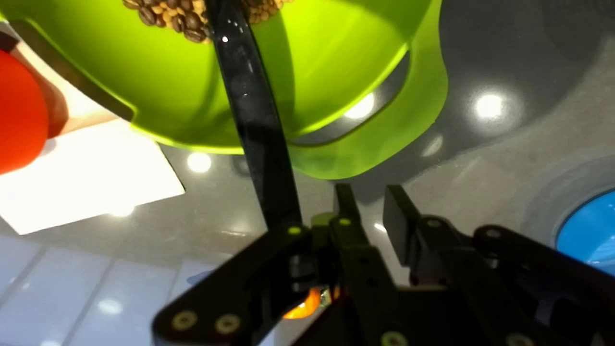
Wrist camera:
Input: What's the z-distance of the spot at column 369, row 78 from the camera? Measure in inches.
Output: 6.4
Input: What's the z-distance of the spot at column 490, row 254 from the camera? Measure in inches.
Output: 4.5
Input: What's the z-distance of the spot at column 545, row 65 from the camera? Measure in inches.
Output: 9.7
Input: What's the z-distance of the black spoon @ column 254, row 115 from the camera? Measure in inches.
Output: 6.4
